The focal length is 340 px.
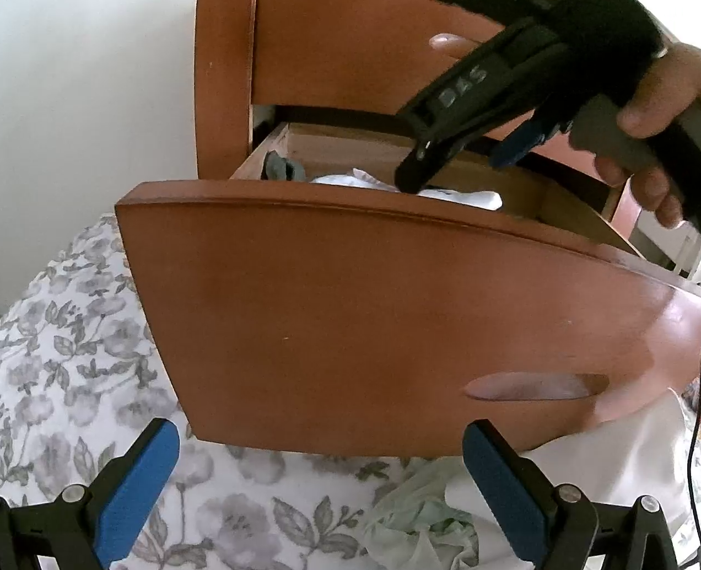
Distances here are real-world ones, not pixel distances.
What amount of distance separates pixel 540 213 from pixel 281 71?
0.377 metres

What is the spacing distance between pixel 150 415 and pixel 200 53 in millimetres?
349

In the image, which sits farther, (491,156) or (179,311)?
(491,156)

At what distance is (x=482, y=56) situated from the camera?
0.340ft

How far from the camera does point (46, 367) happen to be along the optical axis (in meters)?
0.298

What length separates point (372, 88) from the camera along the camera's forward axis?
243mm

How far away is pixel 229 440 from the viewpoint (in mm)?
168

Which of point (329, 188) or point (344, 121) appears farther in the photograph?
point (344, 121)

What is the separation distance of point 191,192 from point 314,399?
0.100 meters

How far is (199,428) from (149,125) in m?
0.681

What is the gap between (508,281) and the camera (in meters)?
0.108

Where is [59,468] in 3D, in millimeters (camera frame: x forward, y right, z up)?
(208, -295, -179)

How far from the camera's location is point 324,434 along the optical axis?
0.161 meters

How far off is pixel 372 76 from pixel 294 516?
0.375 m

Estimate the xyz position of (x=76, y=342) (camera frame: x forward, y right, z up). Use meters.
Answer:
(0.343, -0.369, -0.066)

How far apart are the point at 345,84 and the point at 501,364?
0.766 ft

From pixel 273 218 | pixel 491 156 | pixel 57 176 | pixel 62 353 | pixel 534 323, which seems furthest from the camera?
pixel 57 176

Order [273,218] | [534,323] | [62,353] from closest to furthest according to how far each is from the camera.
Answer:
[273,218], [534,323], [62,353]

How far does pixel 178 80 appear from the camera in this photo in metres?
0.524

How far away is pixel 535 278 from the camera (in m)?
0.107

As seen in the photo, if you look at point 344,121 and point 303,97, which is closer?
point 303,97

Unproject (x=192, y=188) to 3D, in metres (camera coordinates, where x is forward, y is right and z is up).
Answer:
(0.093, -0.048, 0.031)

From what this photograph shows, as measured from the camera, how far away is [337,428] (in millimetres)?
158
